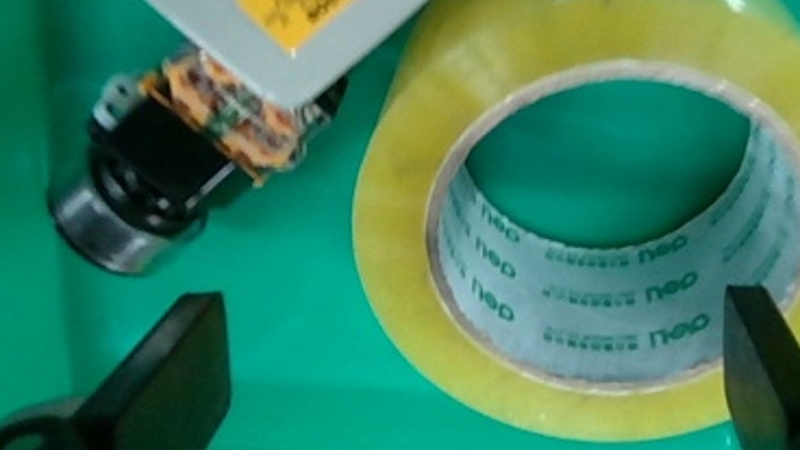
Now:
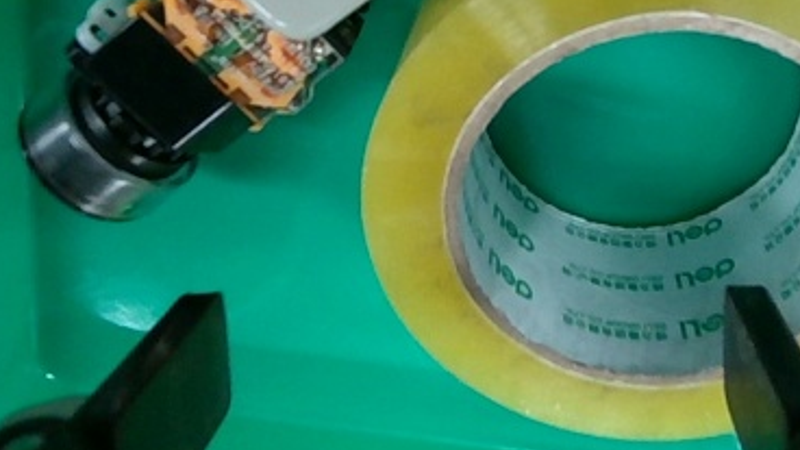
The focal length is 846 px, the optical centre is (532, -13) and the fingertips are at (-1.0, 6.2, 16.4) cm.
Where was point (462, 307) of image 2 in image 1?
[450, 332]
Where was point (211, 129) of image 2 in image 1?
[218, 188]
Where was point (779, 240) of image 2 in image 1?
[735, 252]
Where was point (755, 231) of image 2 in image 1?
[715, 245]
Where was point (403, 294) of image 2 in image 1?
[396, 324]
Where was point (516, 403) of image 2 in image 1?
[505, 415]
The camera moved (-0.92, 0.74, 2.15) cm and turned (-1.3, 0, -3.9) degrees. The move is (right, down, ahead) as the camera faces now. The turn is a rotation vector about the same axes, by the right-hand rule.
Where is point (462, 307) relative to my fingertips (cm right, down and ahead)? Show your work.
Match in image 1: (450, 332)
Lens distortion: small
Corrected for the turn = (450, 332) rotated by (1.3, 0, 3.9) degrees = (428, 304)
Shift in x = 428 − 462 = -34 px
Pixels from centre = 428 − 532 = -104 px
Depth = (focal length × move right − pixels from centre × move ahead) ÷ shift = (846 × (-0.92) − (-104) × 2.15) ÷ (-34) = (-778.32 − (-223.6)) ÷ (-34) = -554.72 ÷ (-34) = 16.3 cm
Right of the camera = (x − centre x) × depth ÷ focal length = (462 − 532) × 16.3 ÷ 846 = -1.3 cm
Down from the camera = (y − centre y) × depth ÷ focal length = (307 − (-13)) × 16.3 ÷ 846 = 6.2 cm
Offset = (right, down, depth) − fingertips = (-1.3, 6.2, 16.3) − (-1.0, 6.2, 16.4) = (-0.3, 0.0, -0.1) cm
Would closing now pinch that exact spot? yes
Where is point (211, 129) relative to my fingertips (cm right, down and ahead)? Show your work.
Match in image 1: (218, 188)
Lens distortion: small
Corrected for the turn = (218, 188) rotated by (1.3, 0, 3.9) degrees = (207, 146)
Shift in y = 146 − 129 = 17 px
Pixels from centre = 146 − (-13) = 159 px
Depth = (focal length × move down − pixels from centre × move ahead) ÷ shift = (846 × 0.74 − 159 × 2.15) ÷ 17 = (626.04 − 341.85) ÷ 17 = 284.19 ÷ 17 = 16.7 cm
Right of the camera = (x − centre x) × depth ÷ focal length = (211 − 532) × 16.7 ÷ 846 = -6.3 cm
Down from the camera = (y − centre y) × depth ÷ focal length = (129 − (-13)) × 16.7 ÷ 846 = 2.8 cm
Offset = (right, down, depth) − fingertips = (-6.3, 2.8, 16.7) − (-1.0, 6.2, 16.4) = (-5.3, -3.4, 0.3) cm
Would closing now pinch that exact spot? no
